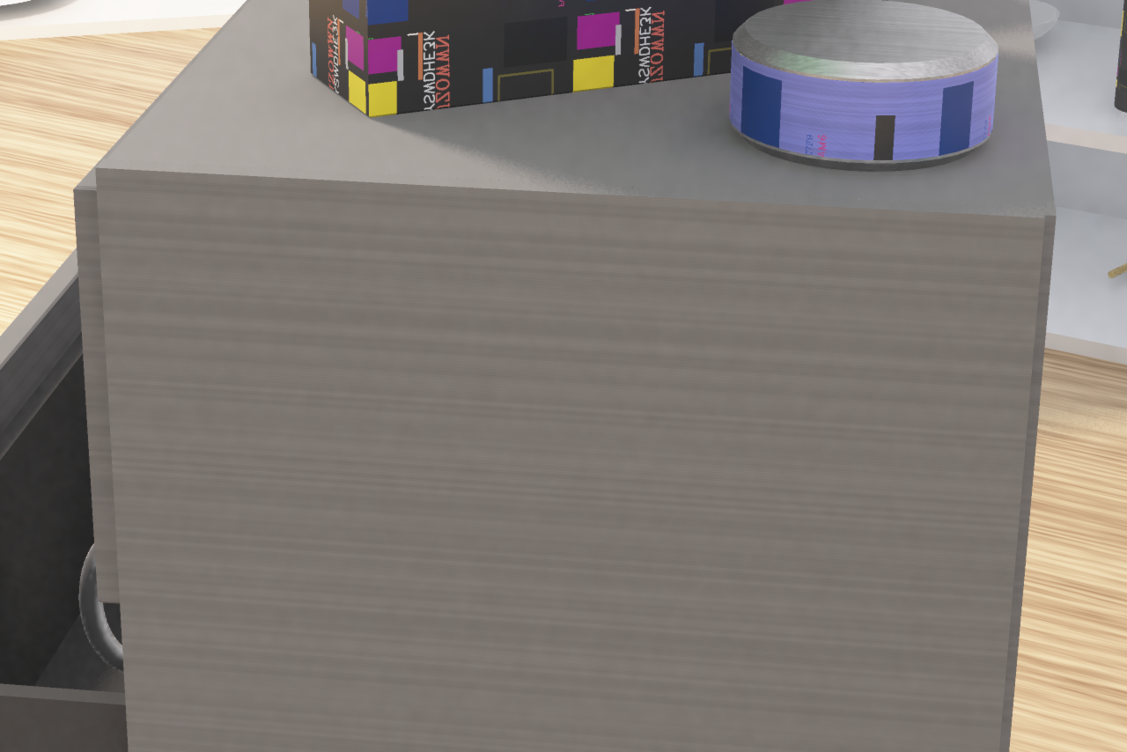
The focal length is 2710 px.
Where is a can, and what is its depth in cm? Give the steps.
Position in the image: (863, 84)
Edges: (731, 80), (995, 90)
Size in the image = √((995 − 731)² + (90 − 80)²) = 264 px
True size ≈ 8.3 cm
Distance from the camera = focal length × true size ÷ size in the image = 2710 × 8.3 ÷ 264 = 85.2 cm
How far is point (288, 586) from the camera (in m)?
0.89
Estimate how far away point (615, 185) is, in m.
0.83
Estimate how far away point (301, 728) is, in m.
0.91
